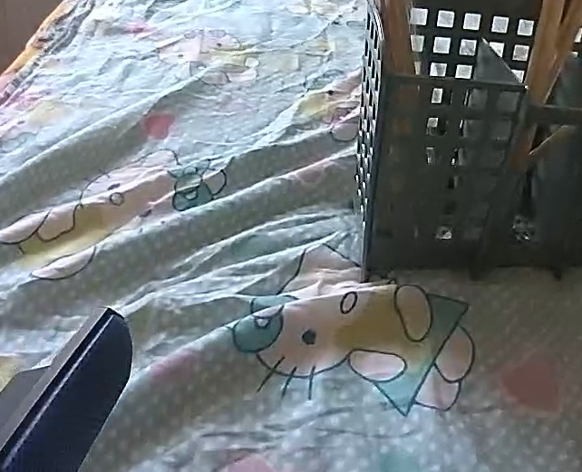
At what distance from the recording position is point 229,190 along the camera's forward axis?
0.324 metres

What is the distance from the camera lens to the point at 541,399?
8.43 inches

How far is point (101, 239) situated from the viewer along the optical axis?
0.923 feet

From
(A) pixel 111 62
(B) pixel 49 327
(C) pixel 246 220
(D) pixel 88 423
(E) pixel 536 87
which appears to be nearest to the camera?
(D) pixel 88 423

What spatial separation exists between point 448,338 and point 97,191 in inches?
8.17

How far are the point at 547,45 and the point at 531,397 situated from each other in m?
0.169

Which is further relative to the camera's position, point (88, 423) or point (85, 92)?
point (85, 92)

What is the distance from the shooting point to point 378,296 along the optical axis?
0.846ft

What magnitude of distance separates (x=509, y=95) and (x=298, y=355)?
0.459ft

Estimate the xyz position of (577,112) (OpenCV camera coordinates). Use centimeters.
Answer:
(12.5, -5.2, 21.8)

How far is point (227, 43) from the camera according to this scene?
49.2 cm

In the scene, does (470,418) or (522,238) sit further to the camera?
(522,238)

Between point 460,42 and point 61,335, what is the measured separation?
9.52 inches

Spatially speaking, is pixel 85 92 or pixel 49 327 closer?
pixel 49 327

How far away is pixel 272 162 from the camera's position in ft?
1.120

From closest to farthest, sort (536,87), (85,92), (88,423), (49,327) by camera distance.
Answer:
(88,423), (49,327), (536,87), (85,92)

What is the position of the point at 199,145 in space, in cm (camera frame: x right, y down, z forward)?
(-6.0, -5.8, 35.8)

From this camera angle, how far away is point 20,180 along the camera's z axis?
1.004 ft

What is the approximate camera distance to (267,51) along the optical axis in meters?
0.484

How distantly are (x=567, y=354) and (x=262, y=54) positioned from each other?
363 mm

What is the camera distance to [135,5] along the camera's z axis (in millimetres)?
560

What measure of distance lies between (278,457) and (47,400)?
130 millimetres

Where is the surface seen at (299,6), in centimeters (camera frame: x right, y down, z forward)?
(0.7, -25.8, 59.6)
